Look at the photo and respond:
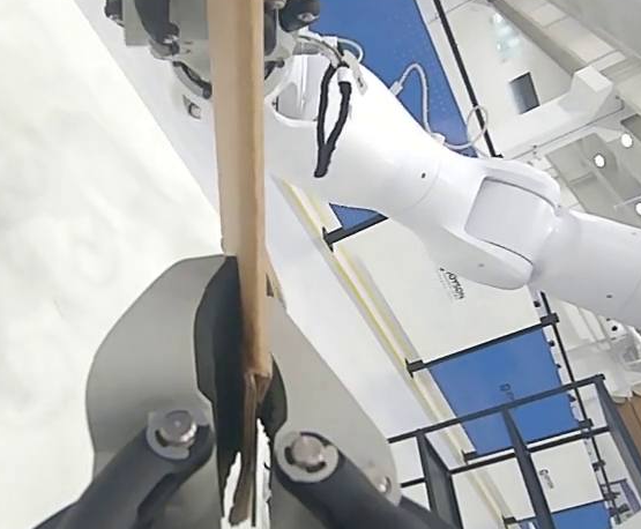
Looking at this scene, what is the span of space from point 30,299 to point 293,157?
0.660 ft

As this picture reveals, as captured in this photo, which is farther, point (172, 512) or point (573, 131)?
point (573, 131)

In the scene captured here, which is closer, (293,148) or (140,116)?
(293,148)

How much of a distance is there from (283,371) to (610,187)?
21.149 feet

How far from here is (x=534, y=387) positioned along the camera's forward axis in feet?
13.42

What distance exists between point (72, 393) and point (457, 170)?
0.34 metres

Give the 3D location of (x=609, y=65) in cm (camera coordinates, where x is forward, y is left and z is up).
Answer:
(570.9, -275.6, 190.2)

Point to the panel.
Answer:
[238,37]

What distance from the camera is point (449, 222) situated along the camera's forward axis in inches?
19.11

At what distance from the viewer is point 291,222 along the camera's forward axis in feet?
10.54

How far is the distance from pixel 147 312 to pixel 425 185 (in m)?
0.37

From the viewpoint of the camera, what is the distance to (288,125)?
0.36 metres

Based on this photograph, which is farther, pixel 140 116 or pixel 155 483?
pixel 140 116

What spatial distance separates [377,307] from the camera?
4.01 meters

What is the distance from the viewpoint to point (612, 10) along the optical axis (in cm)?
566.7

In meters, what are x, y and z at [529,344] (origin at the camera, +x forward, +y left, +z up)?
(3.968, -1.438, -0.558)

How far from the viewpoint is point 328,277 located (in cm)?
339.7

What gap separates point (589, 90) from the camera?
5.62m
